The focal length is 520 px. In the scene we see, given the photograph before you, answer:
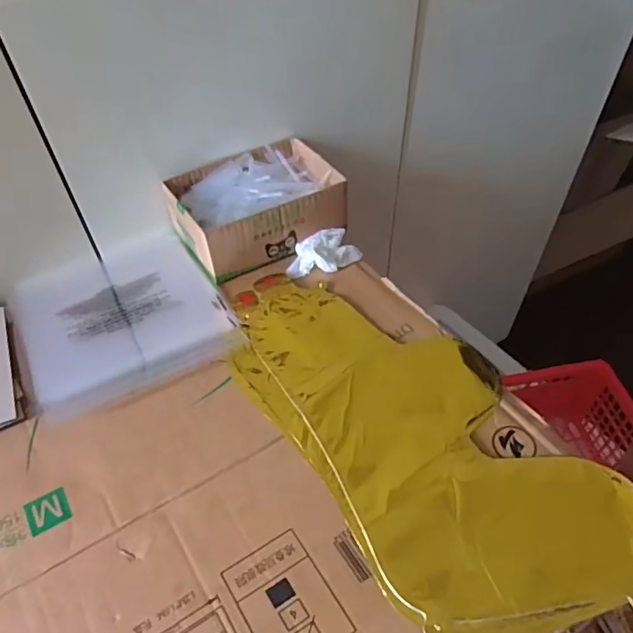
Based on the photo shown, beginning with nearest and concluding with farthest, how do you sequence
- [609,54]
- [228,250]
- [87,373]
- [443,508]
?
[443,508]
[87,373]
[228,250]
[609,54]

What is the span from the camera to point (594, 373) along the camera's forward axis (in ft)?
2.79

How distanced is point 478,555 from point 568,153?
1.02 m

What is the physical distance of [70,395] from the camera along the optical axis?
1.592 ft

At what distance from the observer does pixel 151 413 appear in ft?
1.57

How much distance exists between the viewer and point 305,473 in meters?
0.43

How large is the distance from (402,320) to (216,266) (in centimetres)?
21.4

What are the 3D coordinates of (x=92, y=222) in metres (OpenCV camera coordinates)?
(-0.269, -0.109, 0.635)

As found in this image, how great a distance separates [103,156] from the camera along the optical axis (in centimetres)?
62.4

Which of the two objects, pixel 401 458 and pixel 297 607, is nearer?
pixel 297 607

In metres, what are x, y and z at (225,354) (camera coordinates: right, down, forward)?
(-0.095, 0.042, 0.528)

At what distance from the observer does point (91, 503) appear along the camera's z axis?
16.33 inches

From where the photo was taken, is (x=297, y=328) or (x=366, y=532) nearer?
(x=366, y=532)

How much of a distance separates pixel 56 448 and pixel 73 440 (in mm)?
16

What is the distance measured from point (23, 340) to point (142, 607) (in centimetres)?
32.4

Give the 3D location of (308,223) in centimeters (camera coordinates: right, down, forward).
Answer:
(-1.0, -10.3, 62.2)

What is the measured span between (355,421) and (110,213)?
40.8 cm

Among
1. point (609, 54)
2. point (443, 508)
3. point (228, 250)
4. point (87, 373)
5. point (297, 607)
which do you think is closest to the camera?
point (297, 607)

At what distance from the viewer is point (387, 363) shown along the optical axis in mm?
497

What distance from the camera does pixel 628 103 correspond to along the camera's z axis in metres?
1.33

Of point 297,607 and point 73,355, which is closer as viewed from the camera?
point 297,607

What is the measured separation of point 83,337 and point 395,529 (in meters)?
0.38

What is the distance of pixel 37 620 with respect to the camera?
1.158 ft
